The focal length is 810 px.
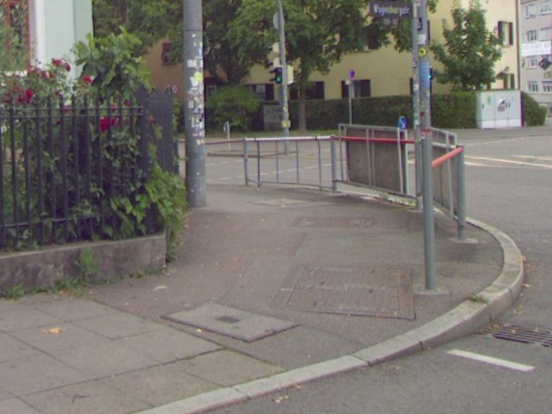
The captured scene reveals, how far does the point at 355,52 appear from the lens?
4837cm

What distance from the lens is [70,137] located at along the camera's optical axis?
6.77 m

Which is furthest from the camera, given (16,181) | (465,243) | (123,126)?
(465,243)

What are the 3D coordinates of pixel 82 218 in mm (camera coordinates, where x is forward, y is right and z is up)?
(6726, -1606, -116)

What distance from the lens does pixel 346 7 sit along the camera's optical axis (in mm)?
38296

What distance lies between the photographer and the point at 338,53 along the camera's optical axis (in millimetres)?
41909

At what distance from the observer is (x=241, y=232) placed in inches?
373

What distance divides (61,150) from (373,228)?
428cm

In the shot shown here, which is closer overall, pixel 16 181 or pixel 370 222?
pixel 16 181

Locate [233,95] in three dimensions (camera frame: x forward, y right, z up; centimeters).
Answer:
(4288, -218, 555)

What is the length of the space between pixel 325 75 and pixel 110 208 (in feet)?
140

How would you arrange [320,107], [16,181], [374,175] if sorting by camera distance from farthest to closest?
[320,107], [374,175], [16,181]

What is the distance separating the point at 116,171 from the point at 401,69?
41.0 meters

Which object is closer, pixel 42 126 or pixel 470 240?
pixel 42 126

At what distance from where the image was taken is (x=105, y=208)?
7003 mm

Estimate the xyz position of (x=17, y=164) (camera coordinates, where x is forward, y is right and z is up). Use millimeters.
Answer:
(6220, -2019, 295)

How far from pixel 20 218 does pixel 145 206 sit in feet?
3.93

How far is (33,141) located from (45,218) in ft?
3.94

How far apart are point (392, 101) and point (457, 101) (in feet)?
11.2

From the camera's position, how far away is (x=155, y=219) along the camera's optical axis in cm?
744

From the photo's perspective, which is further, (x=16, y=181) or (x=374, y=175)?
(x=374, y=175)

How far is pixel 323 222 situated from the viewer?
34.2 feet

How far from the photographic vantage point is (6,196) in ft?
20.8
